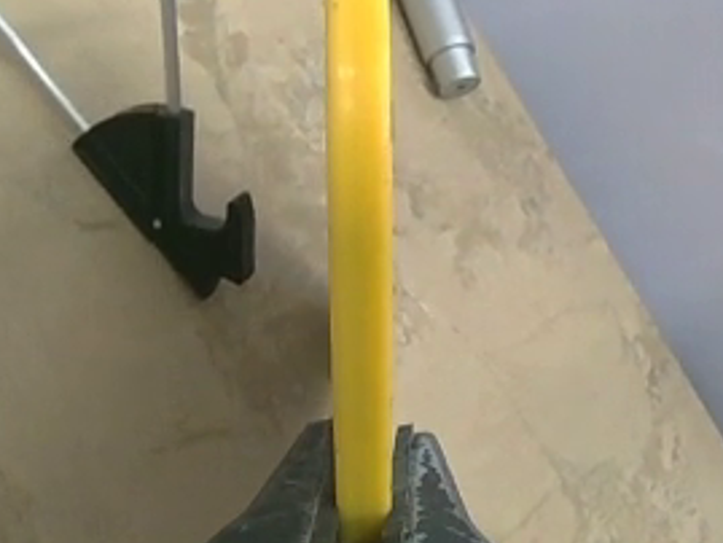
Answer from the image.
Q: The point at x=584, y=237 is how far from the camera (cm)?
A: 67.8
Q: what depth is the point at x=124, y=65 at
Report lengths in cm.
A: 41.1
Q: what is distance between the point at x=124, y=65 and the point at x=184, y=364
Report lengths in cm.
A: 12.6
Q: What distance separates the point at x=528, y=197 from the camera (cm)?
A: 63.8
Q: Is the point at x=184, y=364 at less than 20 centimetres from the camera? Answer yes or no.
A: No.
